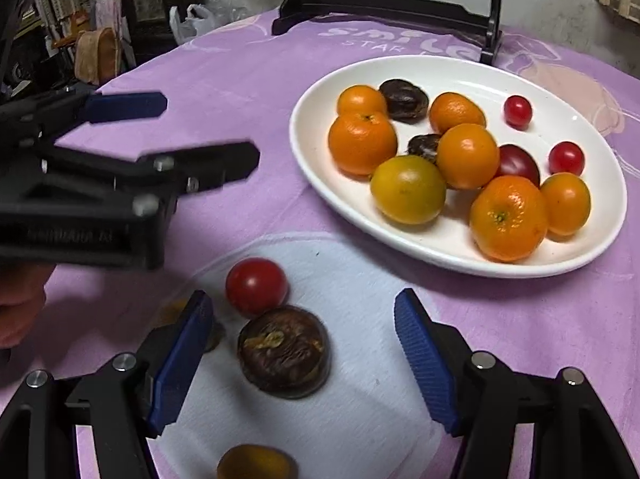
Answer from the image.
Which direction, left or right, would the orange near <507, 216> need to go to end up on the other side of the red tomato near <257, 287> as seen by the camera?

Left.

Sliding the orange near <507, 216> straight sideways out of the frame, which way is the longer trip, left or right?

Left.

